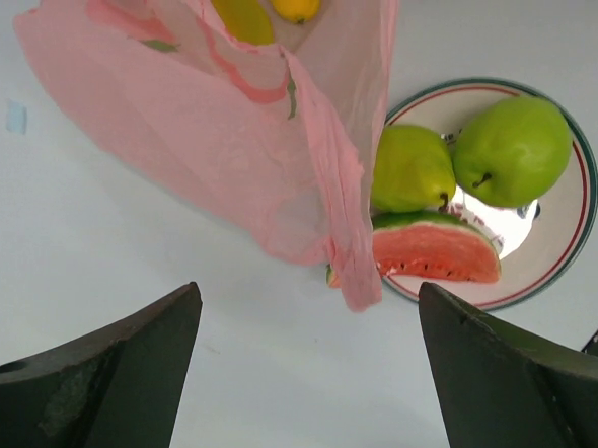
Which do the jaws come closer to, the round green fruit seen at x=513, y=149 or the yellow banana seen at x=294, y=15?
the round green fruit
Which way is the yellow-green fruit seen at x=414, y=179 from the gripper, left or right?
right
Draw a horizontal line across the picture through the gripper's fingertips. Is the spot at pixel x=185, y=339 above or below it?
below
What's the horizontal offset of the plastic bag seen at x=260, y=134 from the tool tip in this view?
2.6 cm to the left
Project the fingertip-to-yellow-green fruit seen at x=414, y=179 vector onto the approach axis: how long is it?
around 13.4 cm
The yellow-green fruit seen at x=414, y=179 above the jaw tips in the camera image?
yes
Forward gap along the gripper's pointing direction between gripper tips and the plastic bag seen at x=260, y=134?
around 11.3 cm
